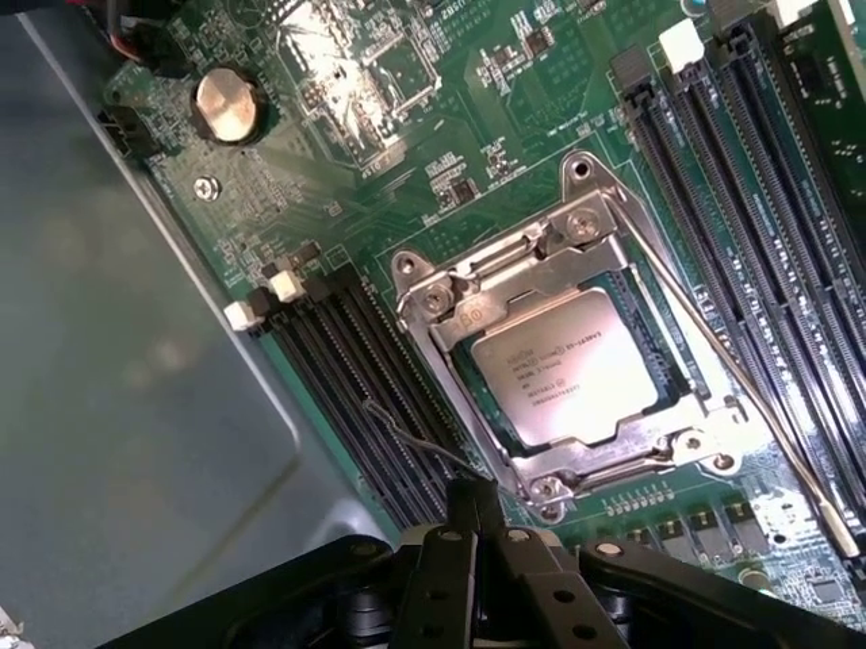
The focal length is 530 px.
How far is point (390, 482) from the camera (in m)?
0.191
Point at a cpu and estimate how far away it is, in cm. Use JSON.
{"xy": [562, 368], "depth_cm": 15.2}
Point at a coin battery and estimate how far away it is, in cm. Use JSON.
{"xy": [226, 106], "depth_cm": 15.5}
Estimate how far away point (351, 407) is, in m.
0.181
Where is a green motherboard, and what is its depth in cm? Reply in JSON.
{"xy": [514, 81], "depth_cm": 13.7}
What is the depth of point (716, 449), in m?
0.151
